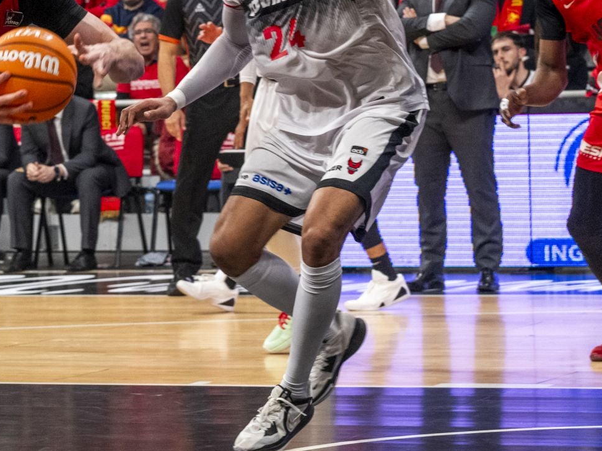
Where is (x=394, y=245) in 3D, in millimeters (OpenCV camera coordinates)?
(730, 160, 12269)

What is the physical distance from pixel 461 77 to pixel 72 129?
3642 millimetres

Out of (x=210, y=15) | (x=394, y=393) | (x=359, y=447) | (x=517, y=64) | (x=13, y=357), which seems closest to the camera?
(x=359, y=447)

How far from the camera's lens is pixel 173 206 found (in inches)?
412

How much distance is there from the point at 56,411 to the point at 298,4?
1891 mm

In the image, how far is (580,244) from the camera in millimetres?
7541

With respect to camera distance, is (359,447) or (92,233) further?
(92,233)

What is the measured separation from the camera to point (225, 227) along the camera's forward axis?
573 centimetres

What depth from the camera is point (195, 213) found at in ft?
33.7

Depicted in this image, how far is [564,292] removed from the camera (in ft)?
34.8

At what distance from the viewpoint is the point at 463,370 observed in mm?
7172

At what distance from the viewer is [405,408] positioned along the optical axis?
6111mm

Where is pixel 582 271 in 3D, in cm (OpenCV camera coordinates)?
(217, 35, 1215)

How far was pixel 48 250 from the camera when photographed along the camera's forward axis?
1334cm

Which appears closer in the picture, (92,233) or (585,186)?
(585,186)

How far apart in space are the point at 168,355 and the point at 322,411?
1933 mm

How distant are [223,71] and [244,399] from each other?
135 centimetres

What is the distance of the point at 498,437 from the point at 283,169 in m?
1.26

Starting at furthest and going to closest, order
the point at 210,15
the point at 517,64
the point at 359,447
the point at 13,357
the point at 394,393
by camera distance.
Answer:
the point at 517,64, the point at 210,15, the point at 13,357, the point at 394,393, the point at 359,447

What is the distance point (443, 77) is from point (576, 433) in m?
5.87

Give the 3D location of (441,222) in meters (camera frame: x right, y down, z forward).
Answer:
(1.00, -0.02, 11.20)

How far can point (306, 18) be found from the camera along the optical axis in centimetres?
578

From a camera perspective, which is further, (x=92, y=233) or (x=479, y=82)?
(x=92, y=233)
